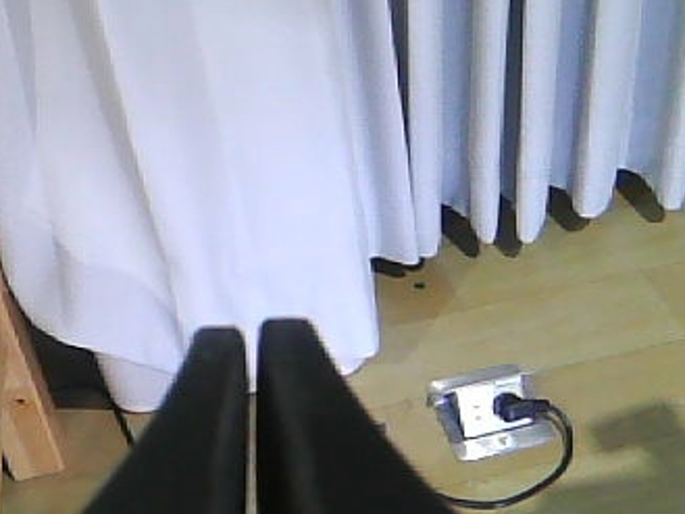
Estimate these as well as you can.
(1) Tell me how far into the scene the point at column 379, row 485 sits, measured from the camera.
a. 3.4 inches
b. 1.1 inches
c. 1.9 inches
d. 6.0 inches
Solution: a
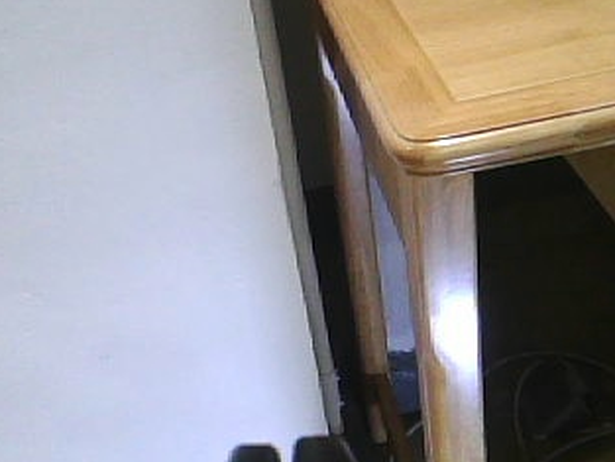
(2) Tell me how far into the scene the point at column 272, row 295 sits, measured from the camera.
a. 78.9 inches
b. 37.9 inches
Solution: b
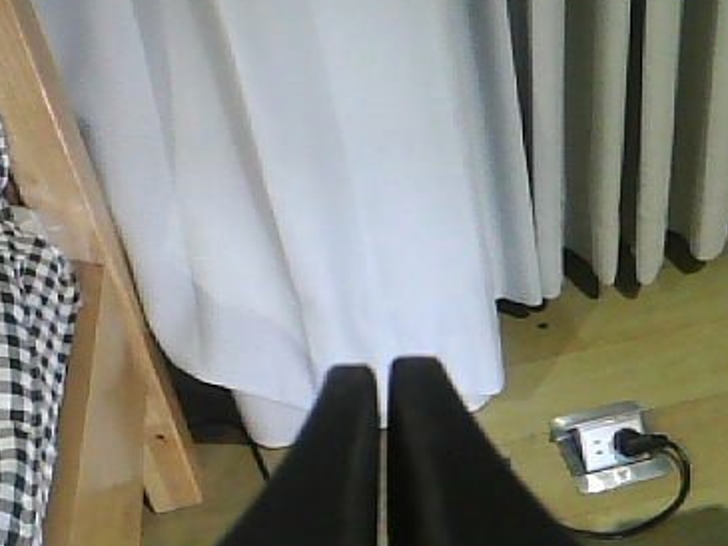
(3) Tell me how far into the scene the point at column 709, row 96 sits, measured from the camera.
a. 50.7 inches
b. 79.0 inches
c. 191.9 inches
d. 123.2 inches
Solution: a
